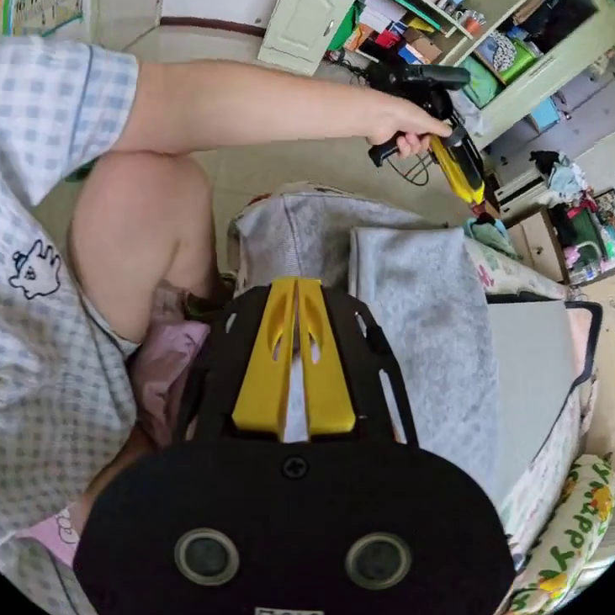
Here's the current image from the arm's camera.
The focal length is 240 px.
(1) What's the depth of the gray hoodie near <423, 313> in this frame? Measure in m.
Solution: About 0.235 metres.
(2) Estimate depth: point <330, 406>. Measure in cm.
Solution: About 6.5 centimetres.
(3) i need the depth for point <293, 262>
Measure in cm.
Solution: About 20.1 centimetres.
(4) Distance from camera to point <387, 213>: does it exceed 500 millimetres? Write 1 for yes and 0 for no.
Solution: 0
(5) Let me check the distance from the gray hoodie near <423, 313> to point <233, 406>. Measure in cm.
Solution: About 22.5 centimetres.
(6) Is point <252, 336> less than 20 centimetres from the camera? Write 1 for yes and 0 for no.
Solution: 1
